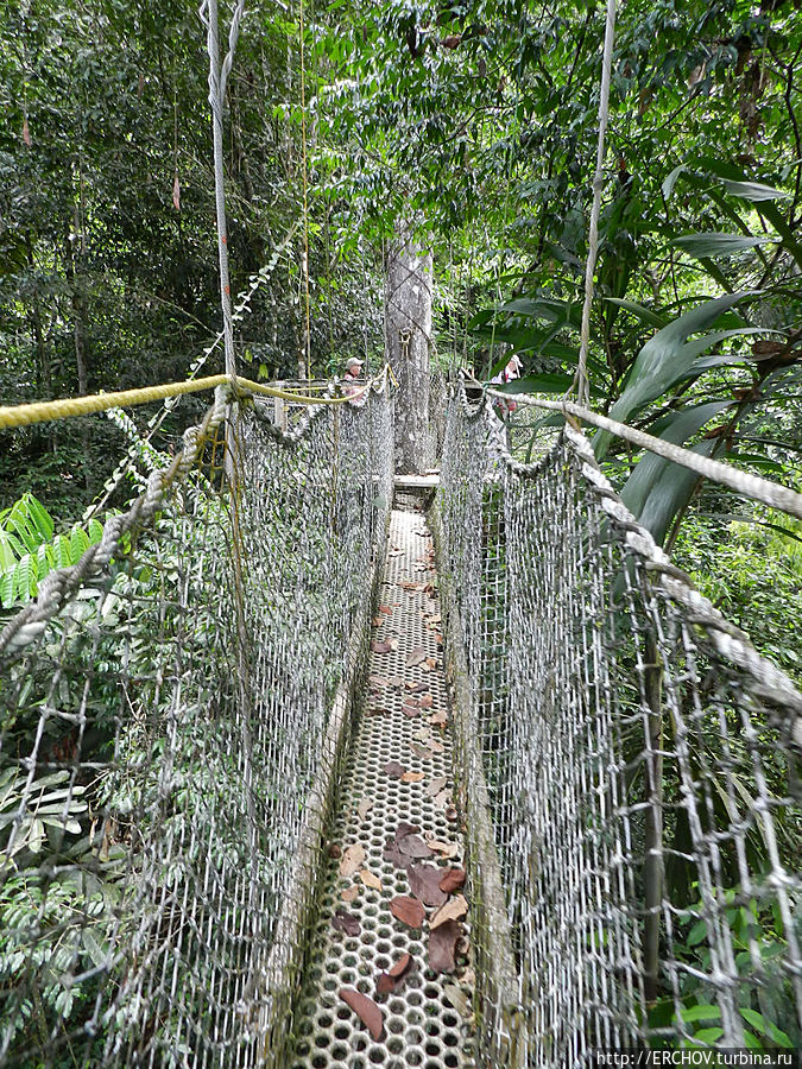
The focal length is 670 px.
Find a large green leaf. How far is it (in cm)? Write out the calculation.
Location: (669, 359)
Edge pixels: (594, 446), (739, 292)
Apparent size = sqrt((739 - 594)^2 + (446 - 292)^2) = 212 px
Actual size ≈ 94.5 cm
Depth = focal length * actual size / apparent size = 670 * 94.5 / 212 = 298.7 cm
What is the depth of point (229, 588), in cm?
287.7
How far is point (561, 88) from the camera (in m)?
4.286
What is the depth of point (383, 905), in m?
3.540
